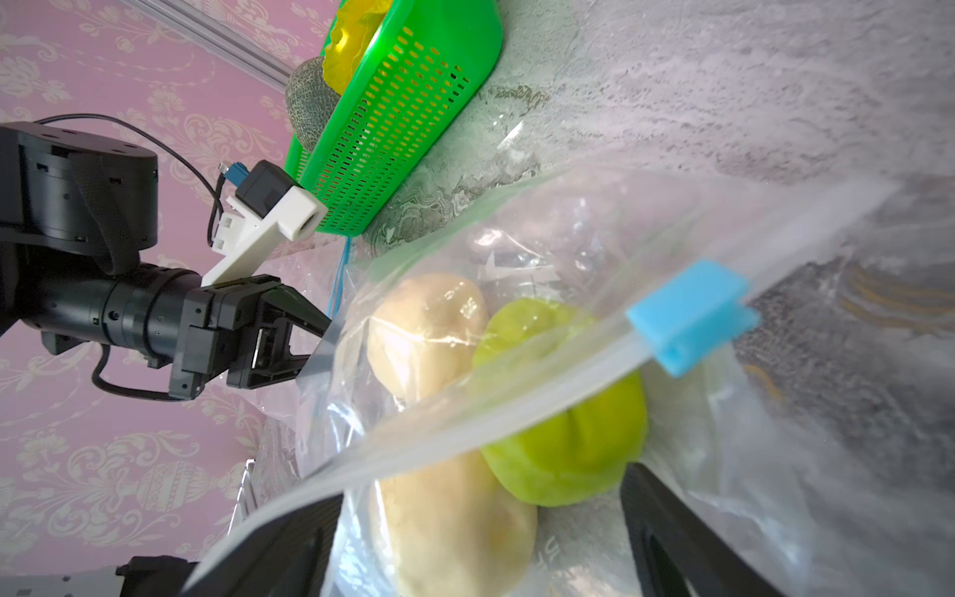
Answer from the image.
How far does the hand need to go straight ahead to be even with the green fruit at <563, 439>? 1.7 centimeters
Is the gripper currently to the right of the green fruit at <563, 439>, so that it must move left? No
